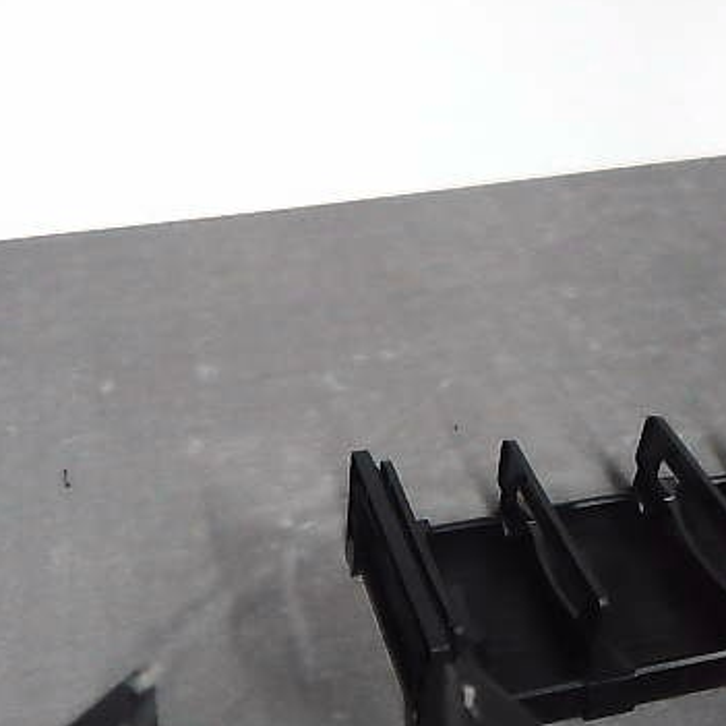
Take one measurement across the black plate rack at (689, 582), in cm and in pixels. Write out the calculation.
Real span ≈ 12.8 cm
Edge pixels: (641, 433), (678, 693)
Apparent span = √((678 − 641)² + (693 − 433)²) = 263 px
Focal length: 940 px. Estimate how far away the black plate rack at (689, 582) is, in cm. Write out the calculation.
Distance from the camera = focal length × real span ÷ apparent span = 940 × 12.8 ÷ 263 = 45.7 cm
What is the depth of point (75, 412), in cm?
59.2
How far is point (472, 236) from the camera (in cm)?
74.2
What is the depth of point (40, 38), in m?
0.658
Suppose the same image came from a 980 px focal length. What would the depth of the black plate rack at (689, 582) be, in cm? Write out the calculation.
Distance from the camera = focal length × real span ÷ apparent span = 980 × 12.8 ÷ 263 = 47.7 cm
